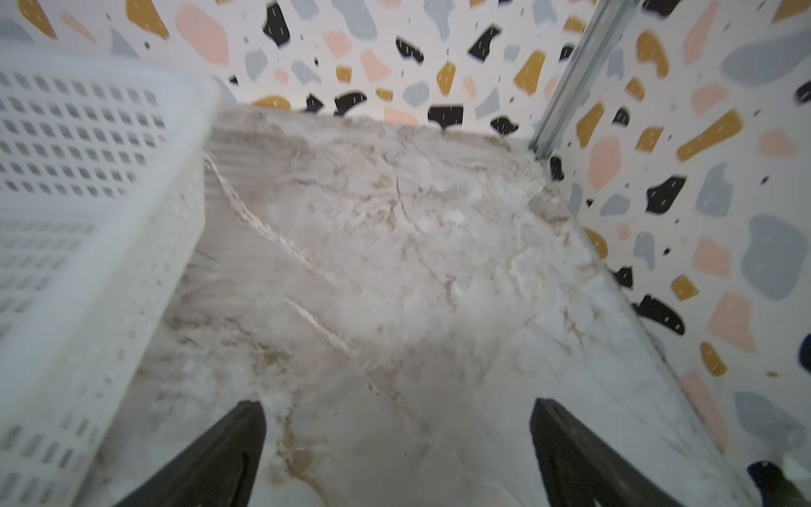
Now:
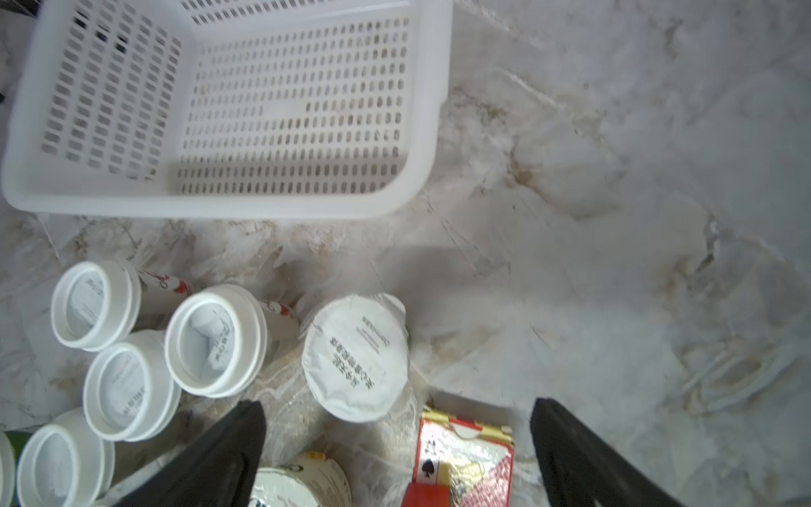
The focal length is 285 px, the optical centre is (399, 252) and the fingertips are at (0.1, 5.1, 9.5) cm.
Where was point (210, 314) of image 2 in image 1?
out of view
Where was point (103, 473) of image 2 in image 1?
out of view
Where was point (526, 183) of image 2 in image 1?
[302, 474]
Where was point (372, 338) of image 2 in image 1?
out of view
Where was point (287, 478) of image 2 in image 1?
out of view
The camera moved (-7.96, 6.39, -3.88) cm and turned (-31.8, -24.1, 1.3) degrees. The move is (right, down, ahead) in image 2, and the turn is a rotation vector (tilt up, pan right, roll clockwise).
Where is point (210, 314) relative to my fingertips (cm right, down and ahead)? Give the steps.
Match in image 1: out of view, so can't triangulate
Depth ≈ 20.7 cm
Right of the camera ≈ -13.7 cm
Down from the camera ≈ 4.2 cm
Offset = (right, down, depth) − fingertips = (-13.7, 4.2, 20.7) − (0.1, 5.1, 9.5) = (-13.8, -0.9, 11.2) cm
Between the fingers? no
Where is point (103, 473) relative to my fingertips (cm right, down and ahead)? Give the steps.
Match in image 1: out of view, so can't triangulate
Depth ≈ 20.8 cm
Right of the camera ≈ -21.7 cm
Down from the camera ≈ 15.1 cm
Offset = (right, down, depth) − fingertips = (-21.7, 15.1, 20.8) − (0.1, 5.1, 9.5) = (-21.8, 10.0, 11.3) cm
Between the fingers? no
